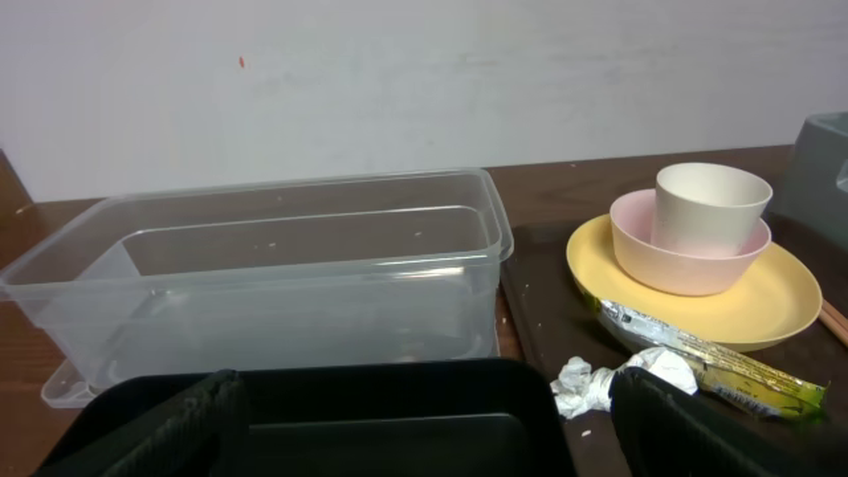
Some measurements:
[request] Tell me the along-axis distance from the gripper's tips to the black tray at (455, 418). Measure in millimetres.
[reply] About 121 mm along the axis.
[request] For alignment with the round yellow plate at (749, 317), is a left correction of the hand required?
[reply] no
[request] Please say whether the black tray lies to the right of the robot's hand.
[reply] yes
[request] I'd like the distance from the camera to the round yellow plate. Measure in millimetres.
[reply] 320 mm.
